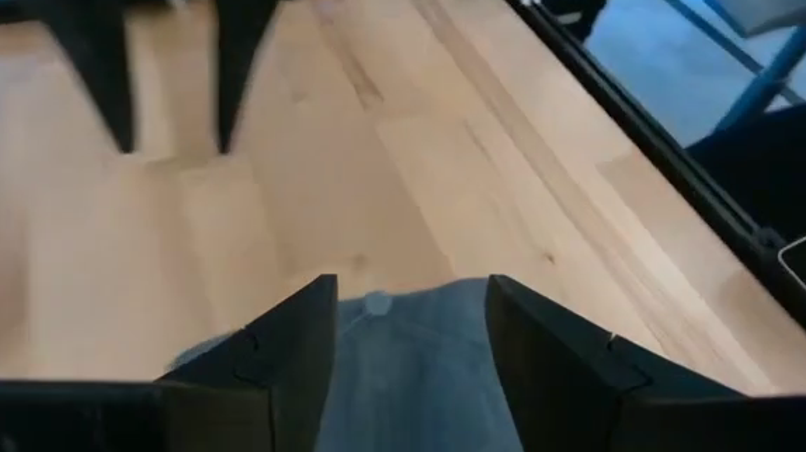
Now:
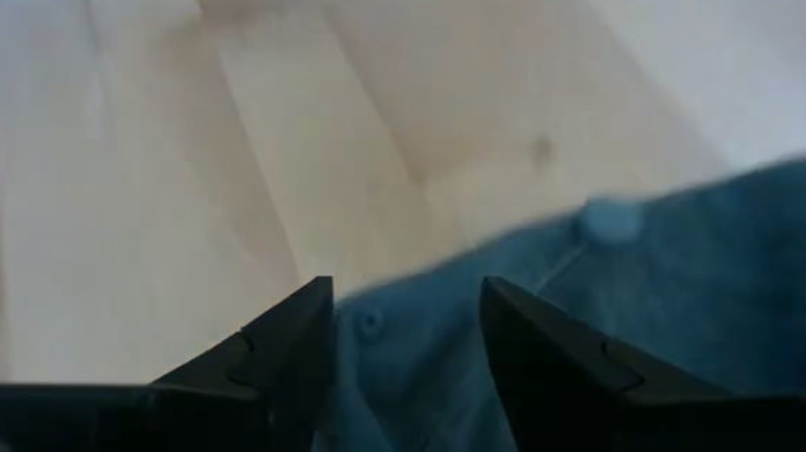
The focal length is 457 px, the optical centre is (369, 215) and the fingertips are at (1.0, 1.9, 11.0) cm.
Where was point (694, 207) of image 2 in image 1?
[421, 298]
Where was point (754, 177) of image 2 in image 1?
[451, 285]
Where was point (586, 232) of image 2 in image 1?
[364, 308]
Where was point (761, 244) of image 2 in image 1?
[449, 318]
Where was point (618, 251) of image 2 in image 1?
[379, 319]
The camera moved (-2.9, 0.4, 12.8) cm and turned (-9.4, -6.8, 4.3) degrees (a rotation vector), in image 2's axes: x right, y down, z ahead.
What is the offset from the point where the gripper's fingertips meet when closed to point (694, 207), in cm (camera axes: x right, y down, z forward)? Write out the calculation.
Same point in image 1: (421, 298)
Lens distortion: small
Corrected for the turn = (421, 298) rotated by (9.4, 6.8, -4.3) degrees = (479, 217)
Disparity in x = 479 - 694 = -215 px
Pixels from centre = 479 - 369 = 110 px
Depth = (focal length * move right - pixels from centre * move ahead) / disparity = (457 * (-2.9) - 110 * 12.8) / (-215) = (-1325.3 - 1408) / (-215) = -2733.3 / (-215) = 12.7 cm
Right of the camera ~ 9.2 cm
Down from the camera ~ -0.2 cm
Offset = (right, down, depth) - fingertips = (9.2, -0.2, 12.7) - (1.0, 1.9, 11.0) = (8.2, -2.1, 1.7) cm
If I closed now, would that point be between the fingertips? no
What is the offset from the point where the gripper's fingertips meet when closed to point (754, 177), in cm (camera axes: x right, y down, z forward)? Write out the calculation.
Same point in image 1: (451, 285)
Lens distortion: small
Corrected for the turn = (451, 285) rotated by (9.4, 6.8, -4.3) degrees = (510, 202)
Disparity in x = 510 - 754 = -244 px
Pixels from centre = 510 - 369 = 141 px
Depth = (focal length * move right - pixels from centre * move ahead) / disparity = (457 * (-2.9) - 141 * 12.8) / (-244) = (-1325.3 - 1804.8) / (-244) = -3130.1 / (-244) = 12.8 cm
Right of the camera ~ 11.0 cm
Down from the camera ~ -1.1 cm
Offset = (right, down, depth) - fingertips = (11.0, -1.1, 12.8) - (1.0, 1.9, 11.0) = (10.0, -3.0, 1.8) cm
If I closed now, would that point be between the fingertips? no
